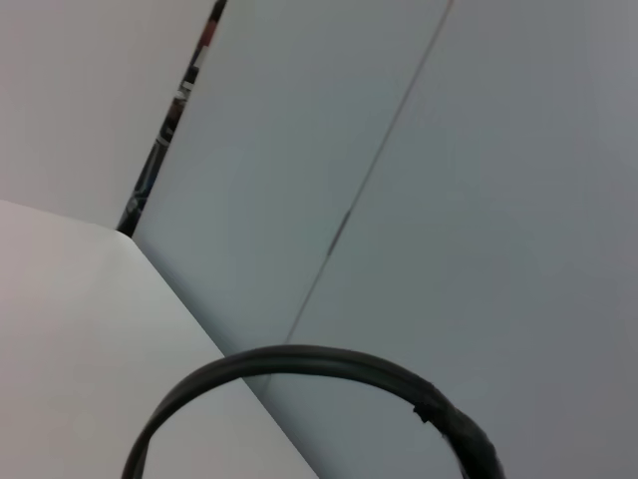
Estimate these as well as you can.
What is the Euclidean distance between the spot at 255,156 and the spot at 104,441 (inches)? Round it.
Around 15 in.
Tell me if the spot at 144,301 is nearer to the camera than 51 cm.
No
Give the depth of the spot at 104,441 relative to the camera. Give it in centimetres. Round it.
Estimated at 42 cm.
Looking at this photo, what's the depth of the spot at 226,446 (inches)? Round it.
The camera is 19 in from the spot at 226,446.
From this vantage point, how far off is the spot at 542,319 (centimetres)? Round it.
41 cm or so.
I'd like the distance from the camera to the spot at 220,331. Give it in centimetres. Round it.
Roughly 68 cm from the viewpoint.
